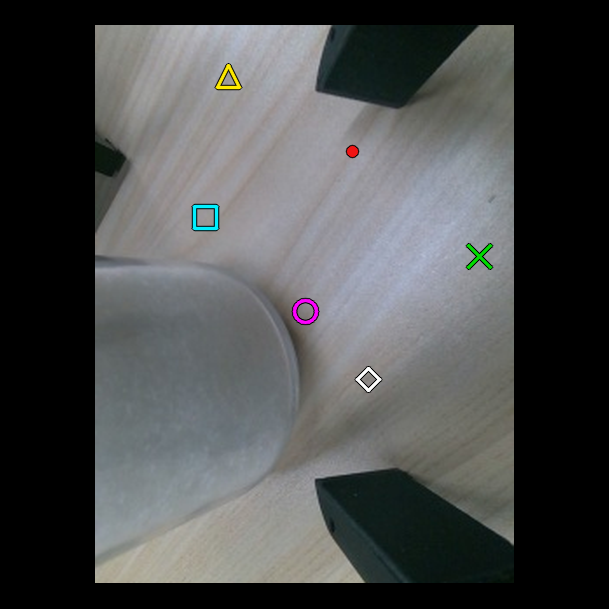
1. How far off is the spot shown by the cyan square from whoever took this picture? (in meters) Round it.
0.14
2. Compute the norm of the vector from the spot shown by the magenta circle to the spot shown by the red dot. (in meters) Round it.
0.05
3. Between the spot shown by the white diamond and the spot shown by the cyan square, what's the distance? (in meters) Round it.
0.08
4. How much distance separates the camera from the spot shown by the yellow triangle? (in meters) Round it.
0.13
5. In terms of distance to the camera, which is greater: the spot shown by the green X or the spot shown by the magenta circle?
spot shown by the magenta circle
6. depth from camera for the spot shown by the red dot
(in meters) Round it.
0.11
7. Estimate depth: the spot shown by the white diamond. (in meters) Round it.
0.10
